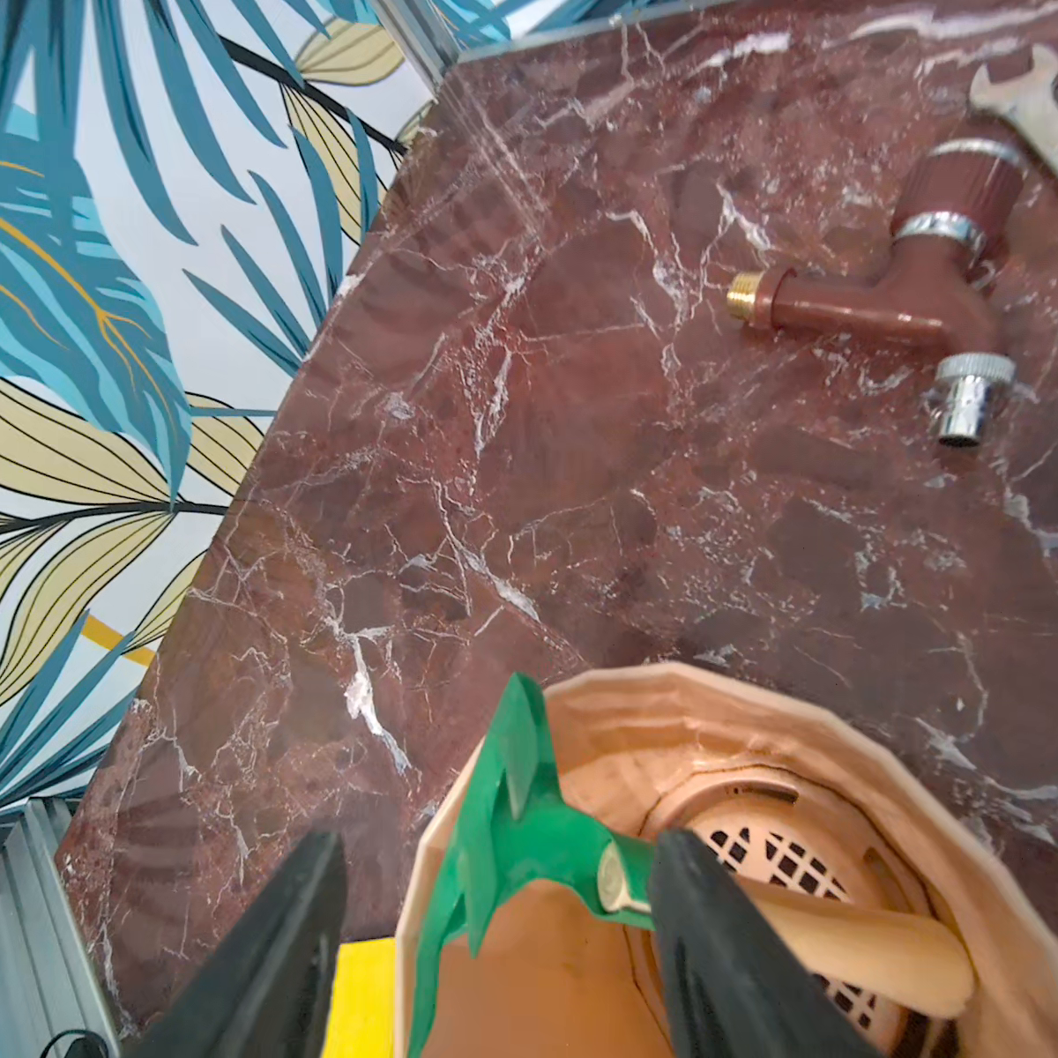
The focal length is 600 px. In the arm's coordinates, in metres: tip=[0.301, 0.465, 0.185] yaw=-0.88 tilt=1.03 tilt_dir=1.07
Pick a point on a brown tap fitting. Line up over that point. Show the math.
Brown tap fitting: at (918, 306)
Spot straight below the gripper: (641, 851)
Error right in the image ≈ 0.103 m
Error up in the image ≈ 0.175 m
Image right, in the arm's axes = (cos(yaw), sin(yaw)) = (cos(-0.88), sin(-0.88)) = (0.637, -0.771)
Image up, in the arm's axes = (-sin(yaw), cos(yaw)) = (0.771, 0.637)
Move = error right · image right + error up · image up = 0.103 · (0.637, -0.771) + 0.175 · (0.771, 0.637) = (0.201, 0.032) m
New position = tip + move = (0.301, 0.465) + (0.201, 0.032) = (0.502, 0.497) m
Length of the move = √(0.201² + 0.032²) = 0.204 m
Lined up before the move (within 0.02 m)? 0.204 ≥ 0.02, so no
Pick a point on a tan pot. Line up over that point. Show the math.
Tan pot: at (771, 787)
Spot straight below the gripper: (641, 851)
Error right in the image ≈ 0.020 m
Error up in the image ≈ 0.017 m
Image right, in the arm's axes = (cos(yaw), sin(yaw)) = (cos(-0.88), sin(-0.88)) = (0.637, -0.771)
Image up, in the arm's axes = (-sin(yaw), cos(yaw)) = (0.771, 0.637)
Move = error right · image right + error up · image up = 0.020 · (0.637, -0.771) + 0.017 · (0.771, 0.637) = (0.026, -0.005) m
New position = tip + move = (0.301, 0.465) + (0.026, -0.005) = (0.327, 0.460) m
Length of the move = √(0.026² + (-0.005)²) = 0.026 m
Lined up before the move (within 0.02 m)? 0.026 ≥ 0.02, so no
